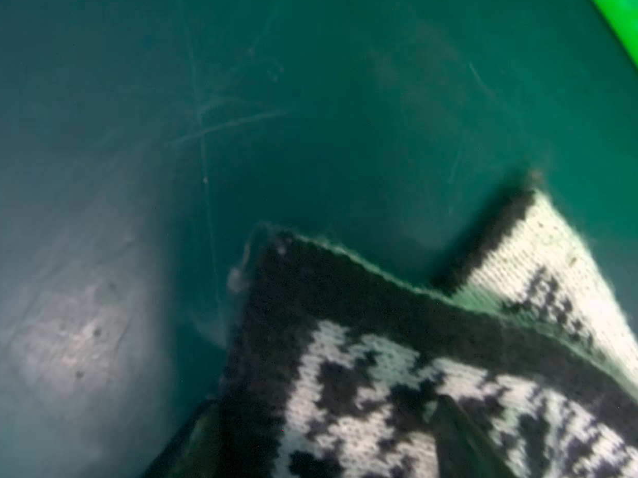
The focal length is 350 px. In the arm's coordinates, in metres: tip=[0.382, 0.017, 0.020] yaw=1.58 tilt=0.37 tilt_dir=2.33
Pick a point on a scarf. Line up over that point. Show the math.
Scarf: pixel (373, 380)
Spot straight below the gripper: (329, 390)
Error right in the picture ~ 0.010 m
Error up in the picture ~ 0.007 m
Picture right, in the arm's axes = (cos(yaw), sin(yaw)) = (cos(1.58), sin(1.58)) = (-0.009, 1.000)
Picture up, in the arm's axes = (-sin(yaw), cos(yaw)) = (-1.000, -0.009)
Move = error right * picture right + error up * picture up = 0.010 * (-0.009, 1.000) + 0.007 * (-1.000, -0.009) = (-0.007, 0.010) m
Target = tip + move = (0.382, 0.017) + (-0.007, 0.010) = (0.375, 0.027) m
Length of the move = sqrt((-0.007)**2 + 0.010**2) = 0.012 m
Lined up before the move (within 0.02 m)? 0.012 < 0.02, so yes
